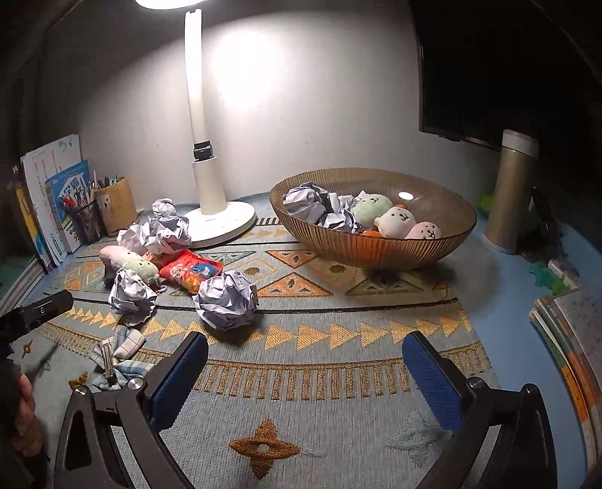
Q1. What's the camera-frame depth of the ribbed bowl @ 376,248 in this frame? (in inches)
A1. roughly 7.3 inches

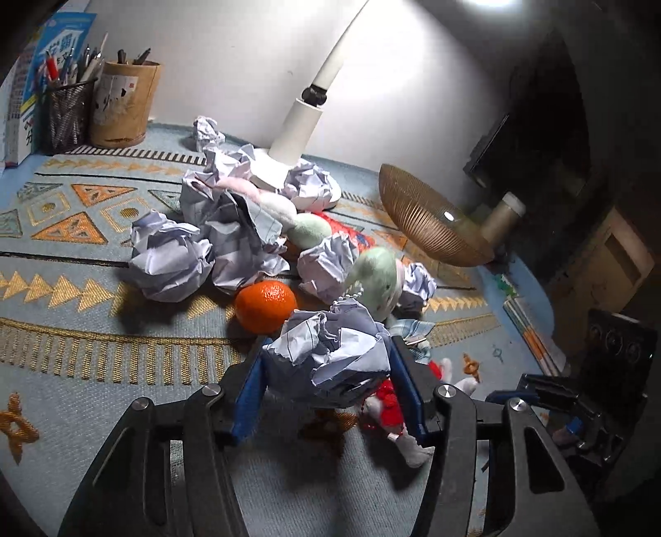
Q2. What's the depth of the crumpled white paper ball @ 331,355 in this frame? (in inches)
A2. roughly 3.3 inches

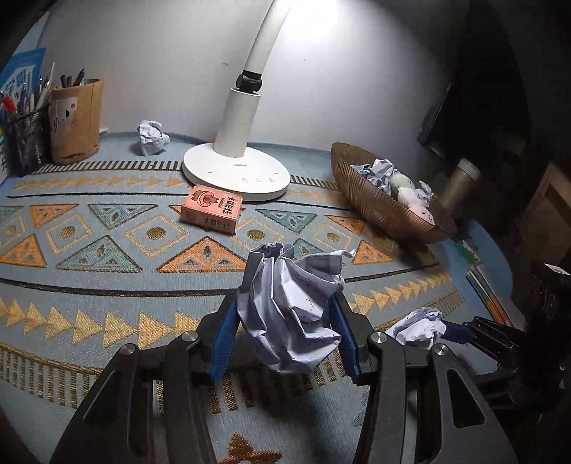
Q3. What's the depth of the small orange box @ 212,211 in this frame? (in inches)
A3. roughly 7.8 inches

